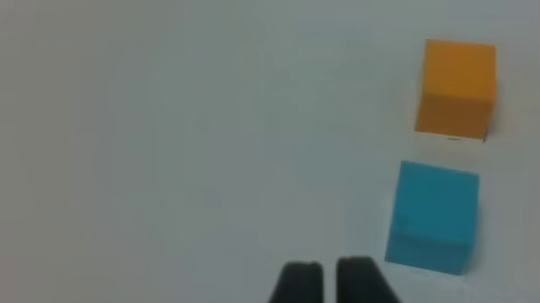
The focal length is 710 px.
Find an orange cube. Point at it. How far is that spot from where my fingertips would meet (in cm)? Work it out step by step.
Where the fingertips would meet: pixel (322, 300), depth ≈ 12.0 cm
Orange cube: pixel (458, 97), depth ≈ 39.3 cm
Forward = object depth - fingertip depth = 39.3 - 12.0 = 27.3 cm
Right of the fingertips ≈ 8.6 cm
Down from the fingertips ≈ -4.2 cm
Distance = sqrt(forward^2 + right^2 + down^2) = sqrt(27.3^2 + 8.6^2 + (-4.2)^2) = 28.9 cm
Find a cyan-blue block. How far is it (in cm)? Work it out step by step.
Pixel: (434, 221)
Opposite edges: (426, 268), (444, 168)
Apparent span = sqrt((444 - 426)^2 + (268 - 168)^2) = 102 px
Actual span ≈ 5.2 cm
Distance from the camera = focal length * actual span / apparent span = 710 * 5.2 / 102 = 36.2 cm
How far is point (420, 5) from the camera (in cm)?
48.3
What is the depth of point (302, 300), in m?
0.100
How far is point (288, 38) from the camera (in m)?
0.467
